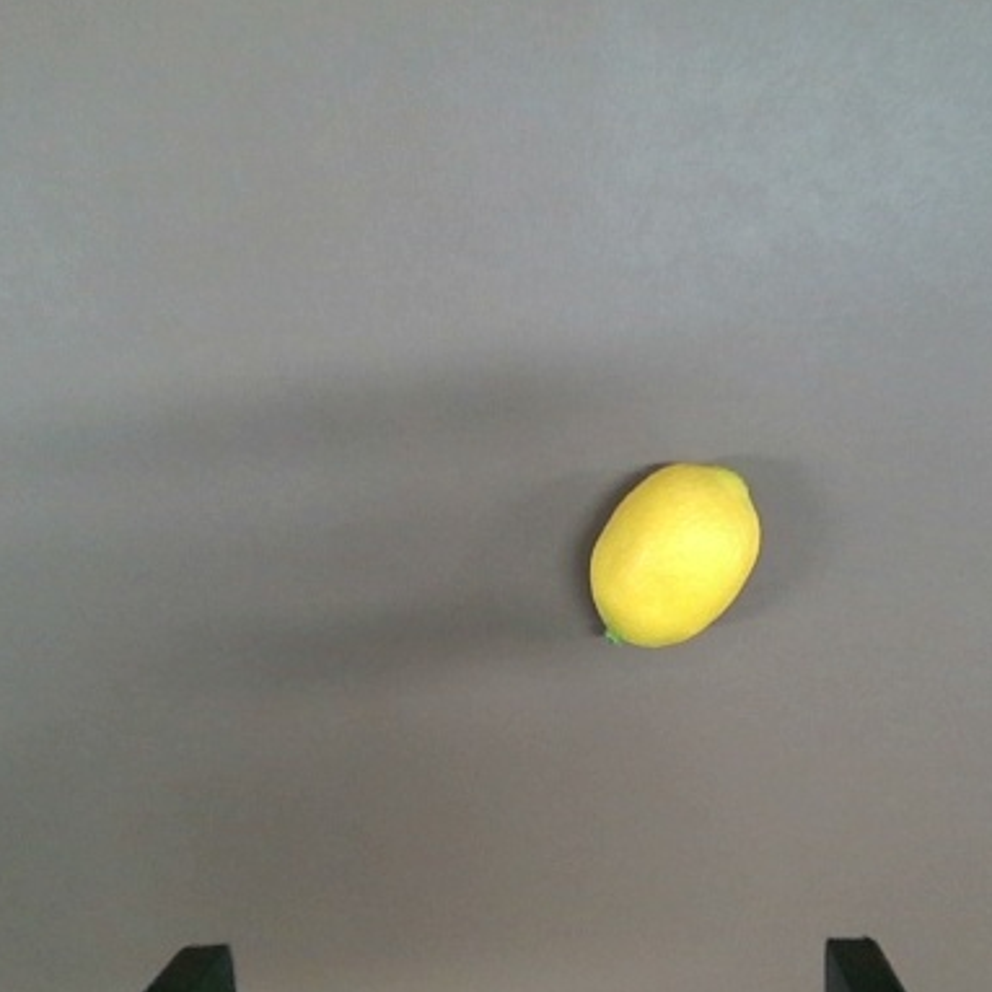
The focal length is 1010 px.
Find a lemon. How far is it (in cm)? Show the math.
Location: (677, 552)
Endpoints: (676, 464), (676, 641)
Apparent size = 641 − 464 = 177 px
Actual size ≈ 7.1 cm
Depth = focal length × actual size ÷ apparent size = 1010 × 7.1 ÷ 177 = 40.5 cm
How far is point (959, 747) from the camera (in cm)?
46.5
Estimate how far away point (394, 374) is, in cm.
42.5
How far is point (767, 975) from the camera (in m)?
0.503
